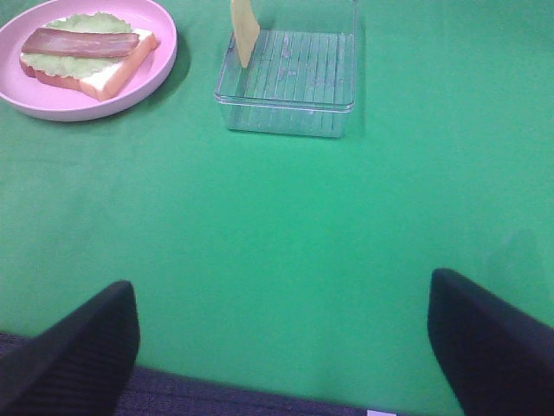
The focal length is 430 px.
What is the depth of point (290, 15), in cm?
56.0
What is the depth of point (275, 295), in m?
0.35
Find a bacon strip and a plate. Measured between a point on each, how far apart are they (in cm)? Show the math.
Bacon strip: at (47, 41), depth ≈ 48.7 cm
Plate: at (39, 100), depth ≈ 46.8 cm
Offset across the image ≈ 7.0 cm
Depth offset = 48.7 - 46.8 = 1.9 cm
Straight-line distance = sqrt(offset across the image^2 + depth offset^2) = sqrt(7.0^2 + 1.9^2) = 7.3 cm
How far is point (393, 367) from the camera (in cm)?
31.4
